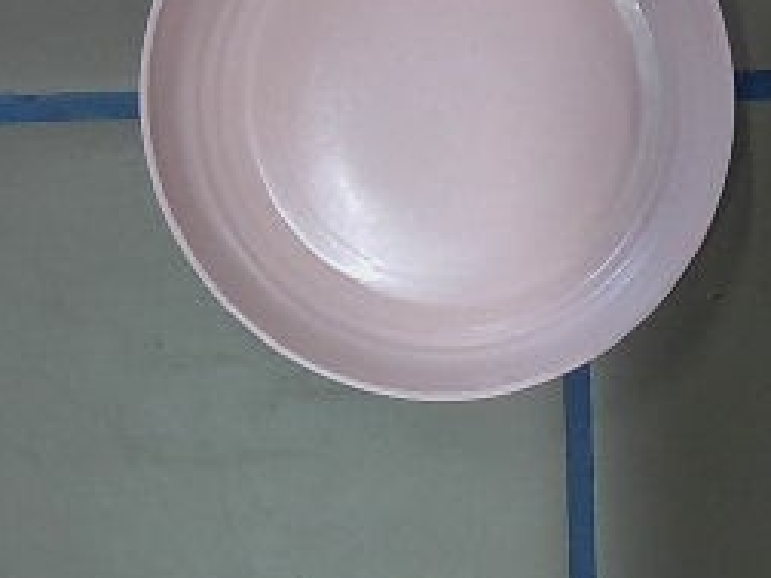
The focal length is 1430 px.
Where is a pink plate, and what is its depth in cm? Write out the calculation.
Pixel: (435, 59)
Endpoints: (142, 97), (732, 97)
Span in the image = 732 - 142 = 590 px
Physical span ≈ 20.4 cm
Distance from the camera = focal length * physical span / span in the image = 1430 * 20.4 / 590 = 49.4 cm
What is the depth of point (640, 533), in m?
0.541
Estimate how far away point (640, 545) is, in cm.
54.2
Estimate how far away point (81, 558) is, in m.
0.544
